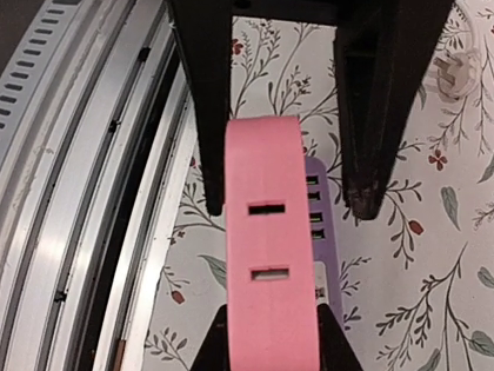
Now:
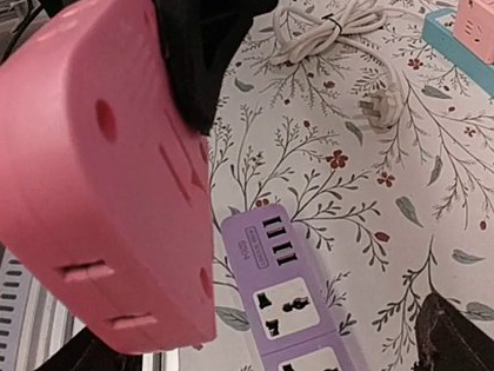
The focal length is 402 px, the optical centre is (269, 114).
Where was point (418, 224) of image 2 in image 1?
[455, 225]
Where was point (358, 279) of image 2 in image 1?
[376, 270]
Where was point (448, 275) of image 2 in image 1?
[467, 293]
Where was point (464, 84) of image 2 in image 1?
out of view
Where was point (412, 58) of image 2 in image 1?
out of view
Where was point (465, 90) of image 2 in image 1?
out of view
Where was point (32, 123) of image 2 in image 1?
moved
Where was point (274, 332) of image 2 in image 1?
hidden
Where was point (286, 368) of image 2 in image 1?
hidden
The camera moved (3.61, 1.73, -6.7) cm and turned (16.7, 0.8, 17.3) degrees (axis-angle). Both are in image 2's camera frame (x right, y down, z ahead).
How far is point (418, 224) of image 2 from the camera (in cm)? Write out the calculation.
Match in image 1: (455, 225)
Lens distortion: too large to triangulate
Estimated depth ≈ 28.9 cm
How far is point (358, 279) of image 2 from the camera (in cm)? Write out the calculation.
Match in image 1: (376, 270)
Lens distortion: too large to triangulate
Estimated depth ≈ 26.4 cm
